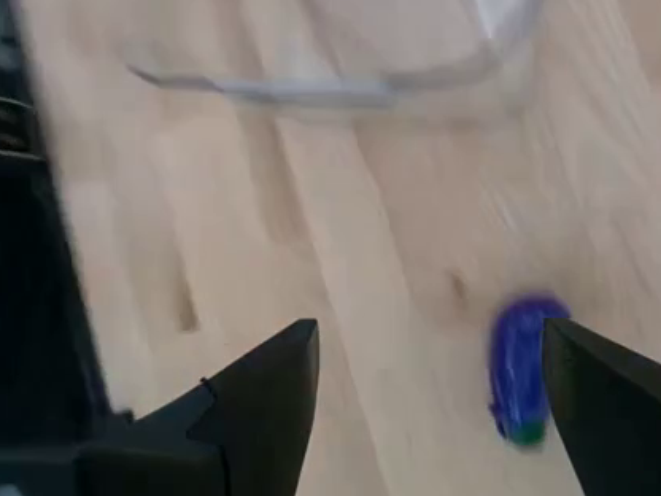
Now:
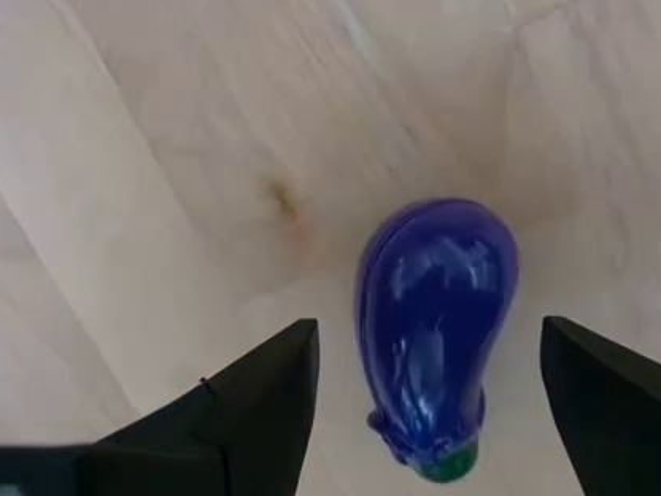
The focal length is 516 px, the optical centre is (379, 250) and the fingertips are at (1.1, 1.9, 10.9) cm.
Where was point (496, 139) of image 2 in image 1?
[572, 274]
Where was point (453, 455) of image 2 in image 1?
[531, 422]
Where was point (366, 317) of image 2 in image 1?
[493, 355]
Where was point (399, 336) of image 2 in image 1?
[509, 368]
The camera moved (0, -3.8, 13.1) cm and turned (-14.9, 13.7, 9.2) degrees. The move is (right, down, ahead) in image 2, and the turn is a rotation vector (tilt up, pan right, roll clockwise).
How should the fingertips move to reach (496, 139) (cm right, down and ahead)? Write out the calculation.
Match in image 1: (572, 274)
Lens distortion: too large to triangulate
Depth ≈ 12.3 cm
Right of the camera = (x - centre x) * depth / focal length = (496 - 379) * 12.3 / 516 = 2.8 cm
Down from the camera = (y - centre y) * depth / focal length = (139 - 250) * 12.3 / 516 = -2.6 cm
Offset = (right, down, depth) - fingertips = (2.8, -2.6, 12.3) - (1.1, 1.9, 10.9) = (1.7, -4.5, 1.4) cm
If I closed now, would that point be between the fingertips? no
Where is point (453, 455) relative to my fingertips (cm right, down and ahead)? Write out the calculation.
Match in image 1: (531, 422)
Lens distortion: small
With the camera's turn undone = (531, 422) rotated by (14.9, -13.7, -9.2) degrees = (412, 263)
Shift in y = 263 - 455 = -192 px
Pixels from centre = 263 - 250 = 13 px
Depth = (focal length * move down - pixels from centre * move ahead) / shift = (516 * (-3.8) - 13 * 13.1) / (-192) = (-1960.8 - 170.3) / (-192) = -2131.1 / (-192) = 11.1 cm
Right of the camera = (x - centre x) * depth / focal length = (453 - 379) * 11.1 / 516 = 1.6 cm
Down from the camera = (y - centre y) * depth / focal length = (455 - 250) * 11.1 / 516 = 4.4 cm
Offset = (right, down, depth) - fingertips = (1.6, 4.4, 11.1) - (1.1, 1.9, 10.9) = (0.5, 2.5, 0.2) cm
If I closed now, would that point be between the fingertips? no
